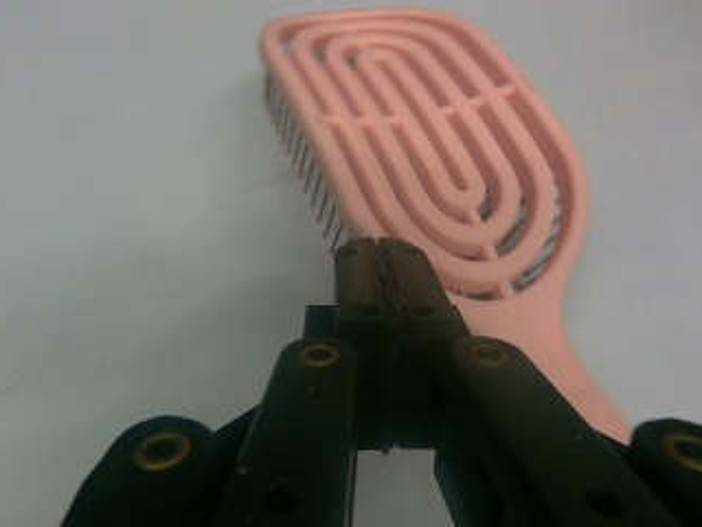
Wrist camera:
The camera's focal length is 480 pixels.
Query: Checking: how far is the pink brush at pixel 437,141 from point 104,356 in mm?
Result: 112 millimetres
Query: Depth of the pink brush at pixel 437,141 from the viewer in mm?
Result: 124 millimetres
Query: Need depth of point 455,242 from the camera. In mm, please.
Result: 107 millimetres
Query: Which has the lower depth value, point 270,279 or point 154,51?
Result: point 270,279
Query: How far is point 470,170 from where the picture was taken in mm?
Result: 119 millimetres
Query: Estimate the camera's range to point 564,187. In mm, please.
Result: 125 millimetres
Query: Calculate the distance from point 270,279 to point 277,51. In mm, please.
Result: 70 millimetres
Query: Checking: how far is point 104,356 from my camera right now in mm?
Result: 135 millimetres
